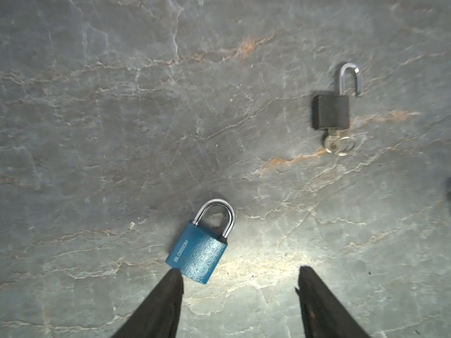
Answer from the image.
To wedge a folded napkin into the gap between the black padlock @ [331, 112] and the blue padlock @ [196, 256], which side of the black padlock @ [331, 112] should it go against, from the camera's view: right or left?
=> left
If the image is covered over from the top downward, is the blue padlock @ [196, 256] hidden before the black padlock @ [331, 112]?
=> no
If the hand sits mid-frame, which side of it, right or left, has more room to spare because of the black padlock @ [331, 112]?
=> left
